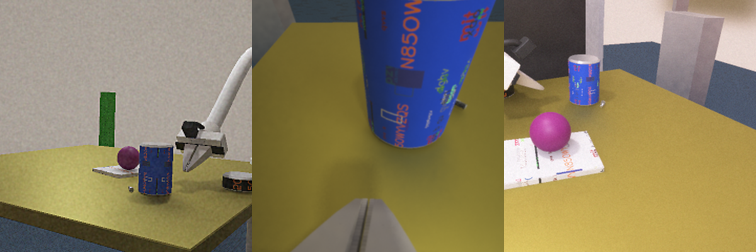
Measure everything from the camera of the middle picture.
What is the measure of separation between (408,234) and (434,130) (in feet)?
0.244

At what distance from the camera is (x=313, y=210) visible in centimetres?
11.9

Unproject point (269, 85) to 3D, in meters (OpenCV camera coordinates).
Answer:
(-0.128, -0.046, 0.218)

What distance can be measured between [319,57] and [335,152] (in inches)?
6.68

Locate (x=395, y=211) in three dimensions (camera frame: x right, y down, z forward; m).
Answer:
(0.012, 0.058, 0.116)

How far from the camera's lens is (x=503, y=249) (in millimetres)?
98

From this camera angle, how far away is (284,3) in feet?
6.218

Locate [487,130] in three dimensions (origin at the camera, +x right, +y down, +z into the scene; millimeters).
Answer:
(103, 5, 160)

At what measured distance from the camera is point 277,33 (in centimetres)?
190.7

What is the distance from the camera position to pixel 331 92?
206 millimetres

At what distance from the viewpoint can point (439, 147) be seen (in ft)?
0.491

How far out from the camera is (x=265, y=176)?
138 millimetres

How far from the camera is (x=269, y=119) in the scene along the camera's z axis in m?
0.179

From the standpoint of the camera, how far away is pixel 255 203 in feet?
0.408
